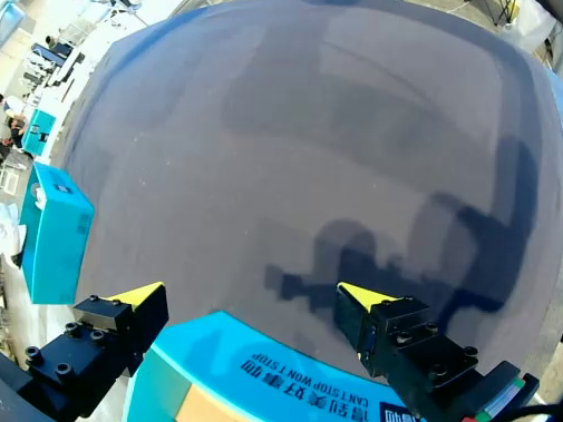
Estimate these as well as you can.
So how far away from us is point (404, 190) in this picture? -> 25.6 cm
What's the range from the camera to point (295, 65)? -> 33.0 cm
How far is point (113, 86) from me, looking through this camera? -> 53.6 cm
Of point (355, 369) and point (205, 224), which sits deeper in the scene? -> point (205, 224)
